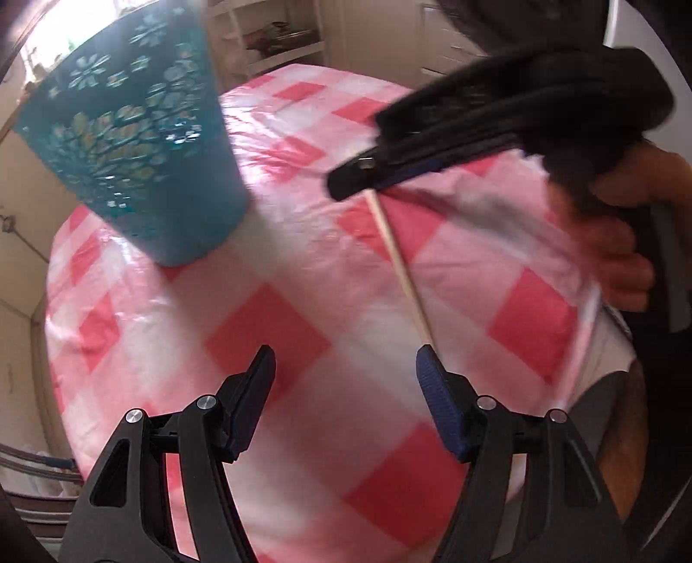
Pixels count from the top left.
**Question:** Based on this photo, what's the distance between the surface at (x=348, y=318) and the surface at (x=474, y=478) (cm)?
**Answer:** Close to 9.9 cm.

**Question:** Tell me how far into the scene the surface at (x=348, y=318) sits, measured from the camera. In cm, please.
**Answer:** I'd say 13.4 cm.

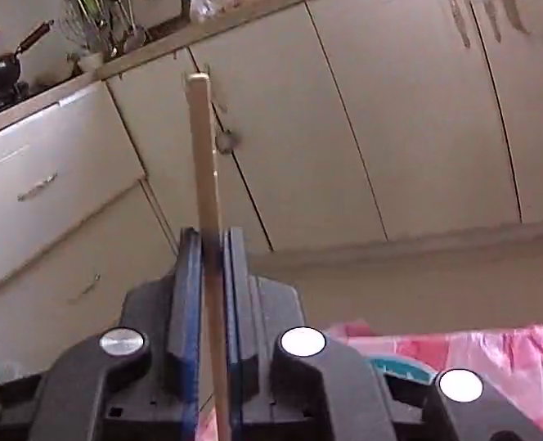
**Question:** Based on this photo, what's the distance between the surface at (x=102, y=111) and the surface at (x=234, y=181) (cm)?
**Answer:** Close to 45.9 cm.

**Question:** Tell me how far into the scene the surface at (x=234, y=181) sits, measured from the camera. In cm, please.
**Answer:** I'd say 147.0 cm.

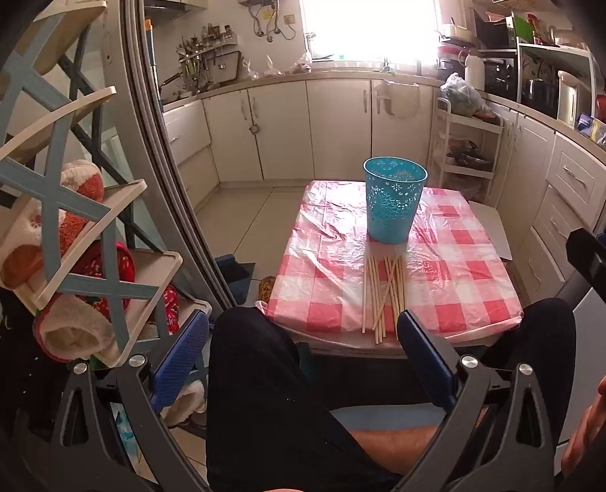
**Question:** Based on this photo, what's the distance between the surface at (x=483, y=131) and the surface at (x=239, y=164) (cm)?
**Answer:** Close to 166.8 cm.

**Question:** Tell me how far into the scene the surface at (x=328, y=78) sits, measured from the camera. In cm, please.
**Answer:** I'd say 106.8 cm.

